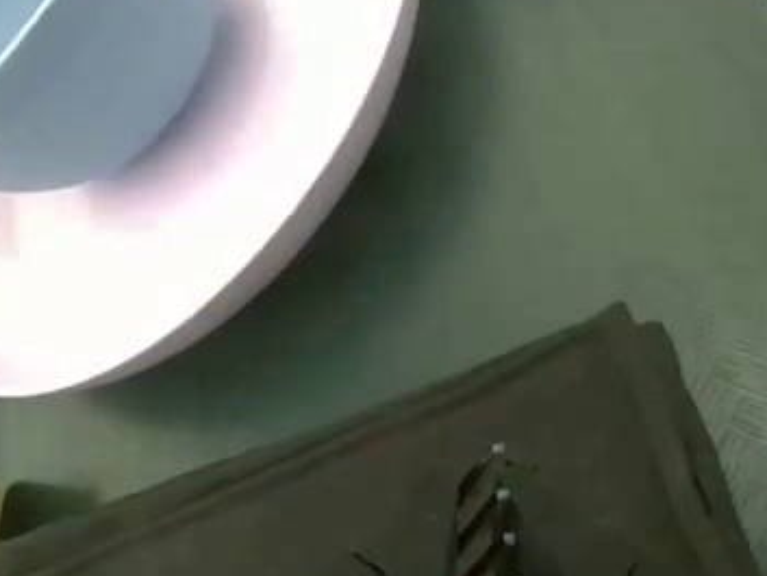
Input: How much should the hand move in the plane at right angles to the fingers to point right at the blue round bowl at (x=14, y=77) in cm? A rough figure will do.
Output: 11 cm left, 6 cm up
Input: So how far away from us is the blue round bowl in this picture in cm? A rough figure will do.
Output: About 18 cm
